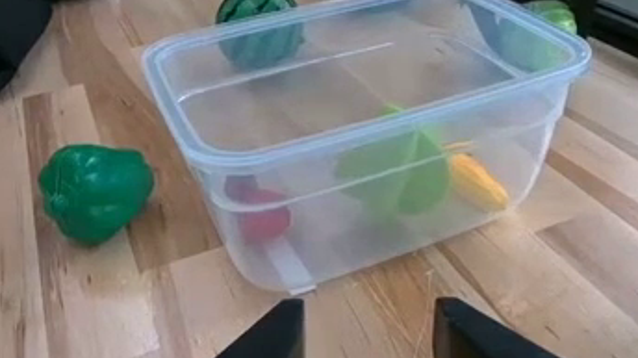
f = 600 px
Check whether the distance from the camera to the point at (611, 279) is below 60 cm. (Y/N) Y.
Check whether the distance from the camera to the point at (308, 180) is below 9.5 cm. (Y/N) N.
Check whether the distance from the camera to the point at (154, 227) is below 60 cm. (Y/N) Y.
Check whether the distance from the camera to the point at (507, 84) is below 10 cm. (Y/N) N.
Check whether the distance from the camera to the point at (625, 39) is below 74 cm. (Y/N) Y.
